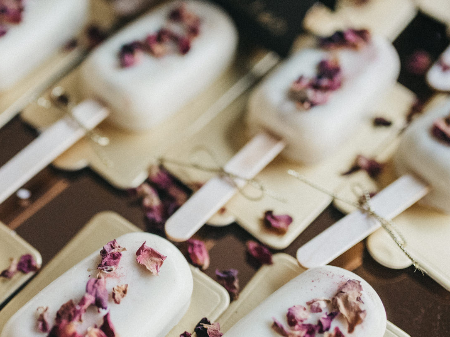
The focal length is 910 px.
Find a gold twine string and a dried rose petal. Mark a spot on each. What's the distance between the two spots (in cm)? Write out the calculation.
Gold twine string: pixel (365, 210), depth ≈ 33.6 cm
Dried rose petal: pixel (350, 304), depth ≈ 29.7 cm
Gap across the image ≈ 3.5 cm
Depth gap = 33.6 - 29.7 = 3.9 cm
Straight-line distance = √(gap across the image² + depth gap²) = √(3.5² + 3.9²) = 5.2 cm
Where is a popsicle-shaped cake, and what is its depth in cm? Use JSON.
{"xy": [131, 83], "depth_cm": 35.2}
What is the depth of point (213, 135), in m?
0.37
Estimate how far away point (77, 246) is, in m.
0.34
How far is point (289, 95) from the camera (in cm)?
34.7
